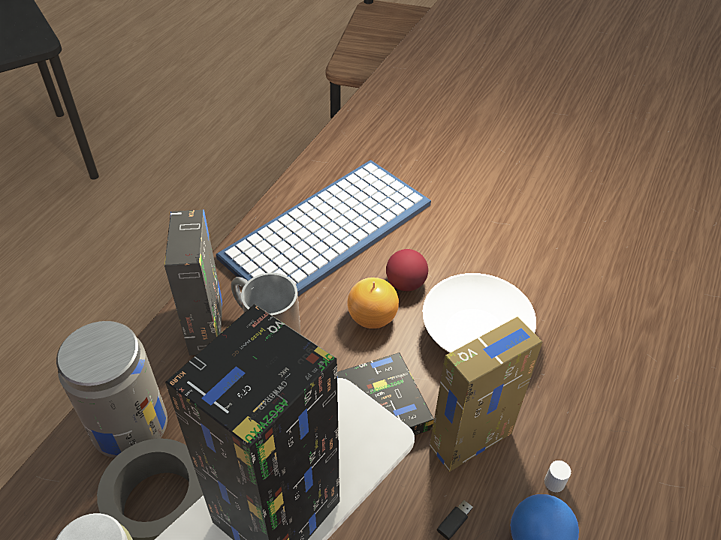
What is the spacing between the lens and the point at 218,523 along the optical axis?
530mm

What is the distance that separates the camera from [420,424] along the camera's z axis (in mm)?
819

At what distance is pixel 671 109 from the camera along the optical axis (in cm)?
127.0

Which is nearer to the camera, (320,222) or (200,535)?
(200,535)

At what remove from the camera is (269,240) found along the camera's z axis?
40.06 inches

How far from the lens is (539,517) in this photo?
27.67 inches

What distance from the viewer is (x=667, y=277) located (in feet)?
3.289

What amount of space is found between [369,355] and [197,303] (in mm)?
223

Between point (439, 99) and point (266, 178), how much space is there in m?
1.100

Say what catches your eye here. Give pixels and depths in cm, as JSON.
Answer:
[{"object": "bowl", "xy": [472, 308], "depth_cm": 95.5}, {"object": "plug", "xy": [454, 520], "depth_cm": 75.8}]

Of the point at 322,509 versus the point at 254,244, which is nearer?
the point at 322,509

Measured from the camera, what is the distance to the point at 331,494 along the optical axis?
1.731ft

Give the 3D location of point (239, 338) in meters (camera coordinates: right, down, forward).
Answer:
(-0.070, 0.040, 0.420)

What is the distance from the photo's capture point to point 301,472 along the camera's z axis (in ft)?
1.491

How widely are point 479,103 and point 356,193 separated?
0.336 meters

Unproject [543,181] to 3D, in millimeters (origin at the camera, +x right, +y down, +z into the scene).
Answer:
(287, -140, 1136)

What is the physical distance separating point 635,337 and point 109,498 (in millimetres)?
655

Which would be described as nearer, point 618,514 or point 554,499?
point 554,499
